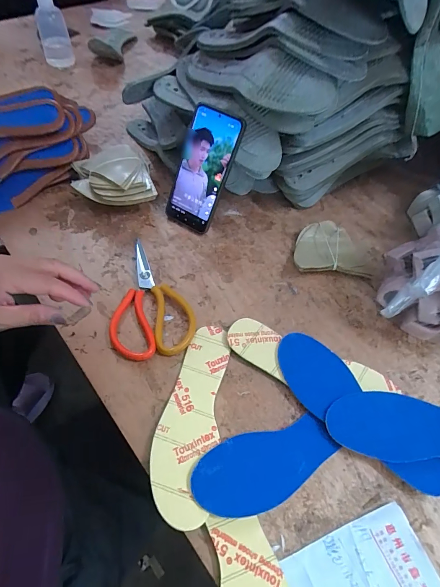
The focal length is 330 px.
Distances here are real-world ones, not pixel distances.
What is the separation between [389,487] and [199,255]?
373 millimetres

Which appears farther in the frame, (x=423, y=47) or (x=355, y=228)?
(x=355, y=228)

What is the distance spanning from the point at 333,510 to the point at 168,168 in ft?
1.79

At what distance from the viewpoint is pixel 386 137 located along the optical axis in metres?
0.52

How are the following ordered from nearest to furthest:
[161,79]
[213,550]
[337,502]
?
[213,550] → [337,502] → [161,79]

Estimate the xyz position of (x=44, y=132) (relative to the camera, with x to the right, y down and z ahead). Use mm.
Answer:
(-269, -242, 515)

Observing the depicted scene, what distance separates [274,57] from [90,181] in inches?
12.10

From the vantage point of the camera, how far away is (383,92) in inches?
18.89

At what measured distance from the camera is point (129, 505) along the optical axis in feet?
1.36

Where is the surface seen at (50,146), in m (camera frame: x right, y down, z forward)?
(-0.267, -0.226, 0.527)

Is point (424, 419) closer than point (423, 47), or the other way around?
point (424, 419)

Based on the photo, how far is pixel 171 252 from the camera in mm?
501

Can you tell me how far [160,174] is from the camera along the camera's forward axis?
60.3 centimetres

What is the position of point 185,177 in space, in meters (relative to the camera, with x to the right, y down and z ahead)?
(-0.053, -0.172, 0.512)

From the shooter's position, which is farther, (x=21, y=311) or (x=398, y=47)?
(x=398, y=47)

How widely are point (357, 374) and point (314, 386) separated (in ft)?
0.18

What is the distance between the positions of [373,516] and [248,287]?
30.0 cm

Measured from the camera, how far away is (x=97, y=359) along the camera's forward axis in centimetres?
39.4

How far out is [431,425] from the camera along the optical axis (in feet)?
1.16

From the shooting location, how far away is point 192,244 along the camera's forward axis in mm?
514

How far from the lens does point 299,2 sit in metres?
0.43

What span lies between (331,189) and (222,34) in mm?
285

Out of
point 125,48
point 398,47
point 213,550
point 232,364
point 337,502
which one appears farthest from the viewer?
point 125,48
